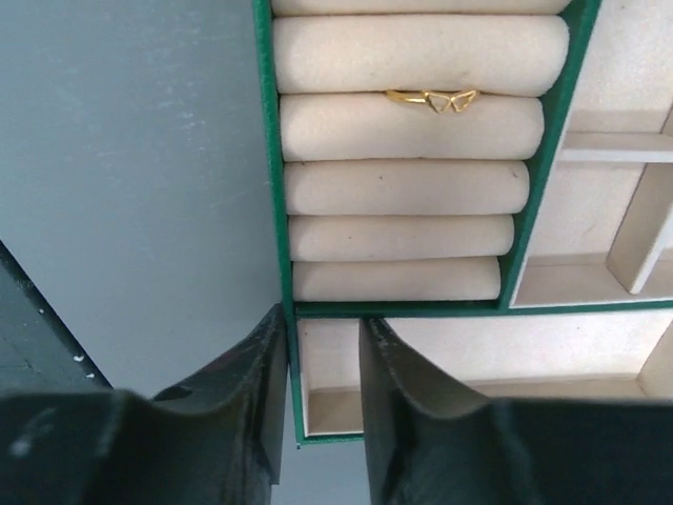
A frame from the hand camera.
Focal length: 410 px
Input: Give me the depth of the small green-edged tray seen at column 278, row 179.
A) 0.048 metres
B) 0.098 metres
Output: B) 0.098 metres
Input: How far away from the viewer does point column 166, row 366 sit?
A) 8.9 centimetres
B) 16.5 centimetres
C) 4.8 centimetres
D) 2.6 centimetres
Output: B) 16.5 centimetres
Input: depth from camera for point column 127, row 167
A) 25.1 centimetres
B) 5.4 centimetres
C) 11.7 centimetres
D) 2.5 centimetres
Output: C) 11.7 centimetres
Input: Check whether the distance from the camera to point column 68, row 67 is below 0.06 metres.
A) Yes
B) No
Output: B) No
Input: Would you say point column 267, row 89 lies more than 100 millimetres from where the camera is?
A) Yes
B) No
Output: B) No
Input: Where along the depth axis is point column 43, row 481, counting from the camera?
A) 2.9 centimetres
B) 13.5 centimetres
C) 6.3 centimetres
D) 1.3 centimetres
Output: A) 2.9 centimetres
